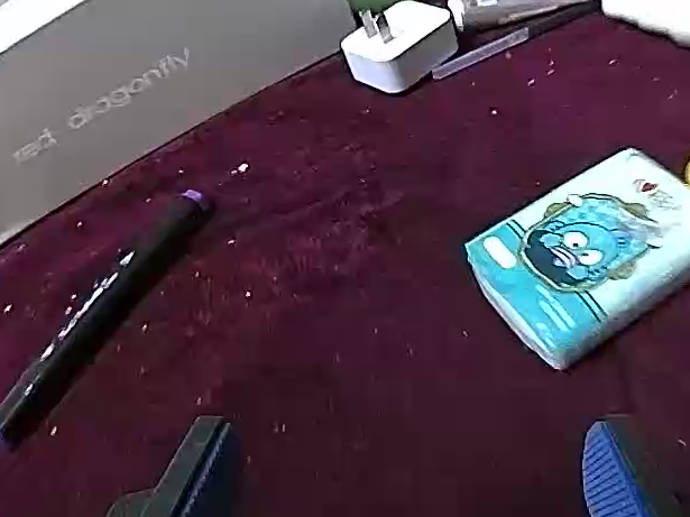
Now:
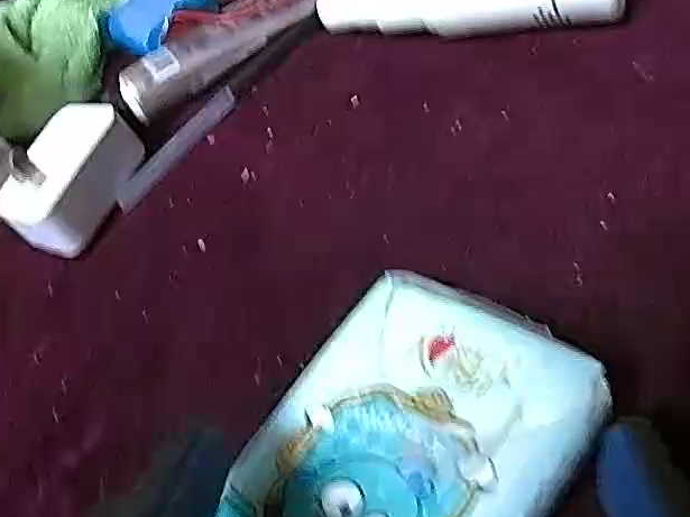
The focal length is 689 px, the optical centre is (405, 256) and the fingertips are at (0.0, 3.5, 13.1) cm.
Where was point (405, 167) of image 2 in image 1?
[635, 109]
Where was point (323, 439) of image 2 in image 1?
[573, 210]
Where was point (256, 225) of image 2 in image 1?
[531, 113]
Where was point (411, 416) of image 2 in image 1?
[624, 211]
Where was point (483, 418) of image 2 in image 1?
[662, 219]
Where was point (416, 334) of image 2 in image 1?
[637, 178]
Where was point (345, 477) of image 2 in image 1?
[579, 230]
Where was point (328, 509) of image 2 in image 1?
[565, 242]
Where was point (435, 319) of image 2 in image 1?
[650, 174]
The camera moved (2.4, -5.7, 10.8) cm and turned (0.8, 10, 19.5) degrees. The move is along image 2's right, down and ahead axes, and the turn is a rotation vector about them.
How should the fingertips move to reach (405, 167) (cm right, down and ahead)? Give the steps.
Same point in image 1: (635, 109)
Lens distortion: too large to triangulate
Depth ≈ 18.3 cm
Right of the camera = (x − centre x) × depth / focal length = (405 − 405) × 18.3 / 689 = 0.0 cm
Down from the camera = (y − centre y) × depth / focal length = (167 − 256) × 18.3 / 689 = -2.4 cm
Offset = (right, down, depth) − fingertips = (0.0, -2.4, 18.3) − (0.0, 3.5, 13.1) = (0.0, -5.9, 5.2) cm
Between the fingers? no
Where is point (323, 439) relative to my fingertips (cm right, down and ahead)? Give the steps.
Same point in image 1: (573, 210)
Lens distortion: small
Corrected for the turn = (573, 210) rotated by (-0.8, -10, -19.5) degrees = (429, 188)
Parallax in y = 188 − 439 = -251 px
Pixels from centre = 188 − 256 = -68 px
Depth = (focal length × move down − pixels from centre × move ahead) / parallax = (689 × (-5.7) − (-68) × 10.8) / (-251) = (-3927.3 − (-734.4)) / (-251) = -3192.9 / (-251) = 12.7 cm
Right of the camera = (x − centre x) × depth / focal length = (323 − 405) × 12.7 / 689 = -1.5 cm
Down from the camera = (y − centre y) × depth / focal length = (439 − 256) × 12.7 / 689 = 3.4 cm
Offset = (right, down, depth) − fingertips = (-1.5, 3.4, 12.7) − (0.0, 3.5, 13.1) = (-1.5, -0.1, -0.4) cm
Between the fingers? yes
